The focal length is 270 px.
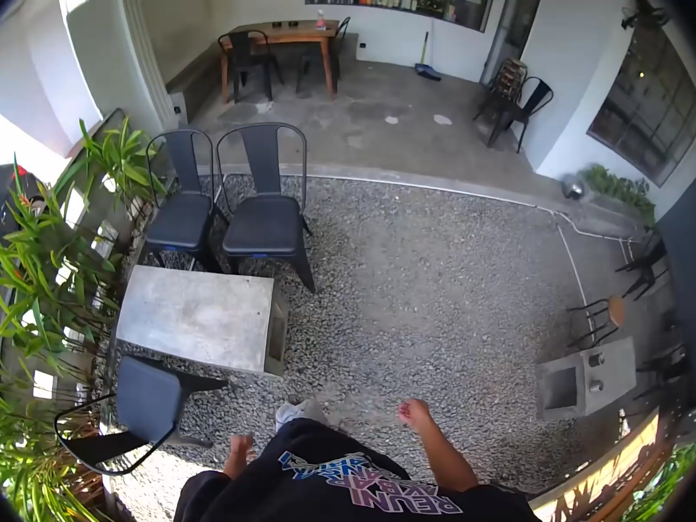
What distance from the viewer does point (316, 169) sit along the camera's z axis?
76.01 inches

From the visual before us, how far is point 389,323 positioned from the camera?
4.910ft

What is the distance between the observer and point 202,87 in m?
2.05

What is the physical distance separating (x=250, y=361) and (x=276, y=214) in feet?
2.36

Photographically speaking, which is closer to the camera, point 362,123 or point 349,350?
point 349,350

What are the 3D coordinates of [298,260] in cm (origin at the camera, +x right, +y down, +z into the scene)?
(-24.5, -0.3, 132.5)

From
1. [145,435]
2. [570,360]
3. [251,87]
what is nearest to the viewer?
[145,435]

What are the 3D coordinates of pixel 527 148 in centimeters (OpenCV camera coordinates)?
(165.0, -100.8, 187.4)

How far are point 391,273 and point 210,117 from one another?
2.15 metres

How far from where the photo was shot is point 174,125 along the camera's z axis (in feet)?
6.00

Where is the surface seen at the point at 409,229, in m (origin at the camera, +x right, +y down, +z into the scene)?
(0.417, -0.215, 1.777)

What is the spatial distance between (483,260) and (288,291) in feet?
4.29

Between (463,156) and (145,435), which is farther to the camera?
(463,156)

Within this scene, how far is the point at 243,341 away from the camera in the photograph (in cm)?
94.8

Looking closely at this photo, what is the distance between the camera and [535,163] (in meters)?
1.89

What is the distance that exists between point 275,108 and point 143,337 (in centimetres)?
212.3

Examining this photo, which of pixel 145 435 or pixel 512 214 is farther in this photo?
pixel 512 214

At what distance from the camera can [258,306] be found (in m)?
1.02

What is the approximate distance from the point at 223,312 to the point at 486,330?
1473 mm

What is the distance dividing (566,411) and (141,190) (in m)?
3.47

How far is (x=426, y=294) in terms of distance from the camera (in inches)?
62.27

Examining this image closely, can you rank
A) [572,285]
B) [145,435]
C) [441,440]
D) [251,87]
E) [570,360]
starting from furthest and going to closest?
[251,87] → [572,285] → [570,360] → [145,435] → [441,440]

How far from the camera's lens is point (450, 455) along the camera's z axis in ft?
1.35
